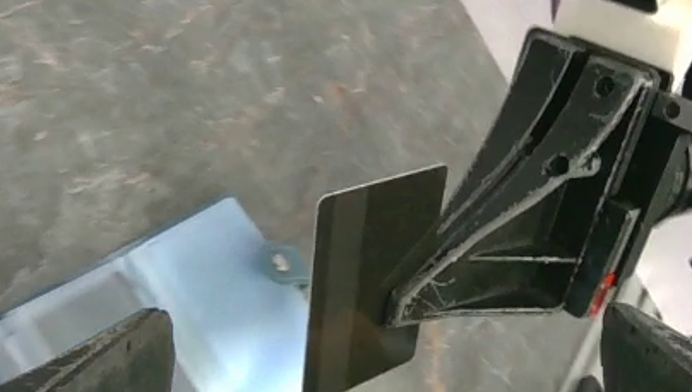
(1) Distance from pixel (449, 142) to pixel (264, 271)? Give it in mm. Just the number.
Solution: 263
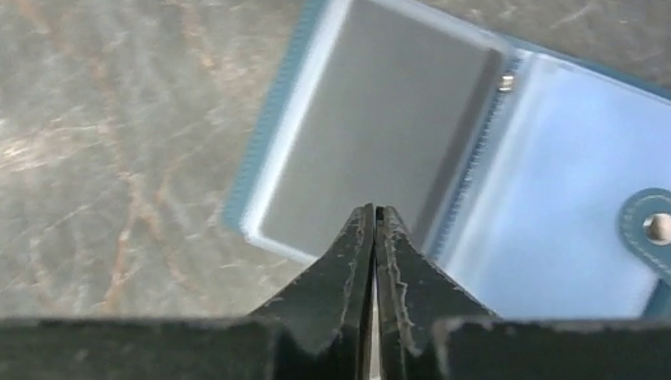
(2) Distance from pixel (185, 188) to pixel (637, 60)? Give it in mm. Just the number.
Solution: 174
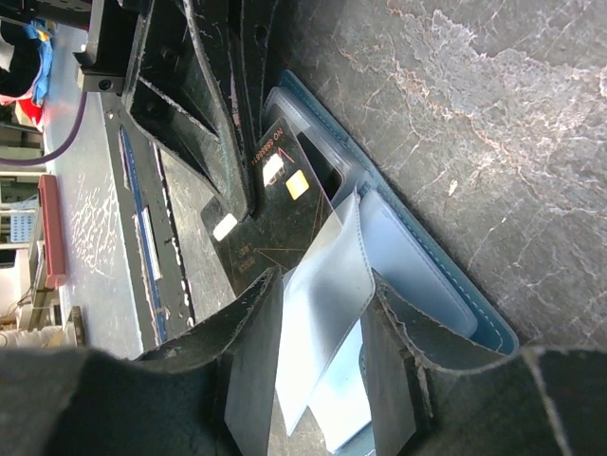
(3) Distance from pixel (547, 313) to pixel (309, 113)? Give it in mm. Just the number.
Solution: 123
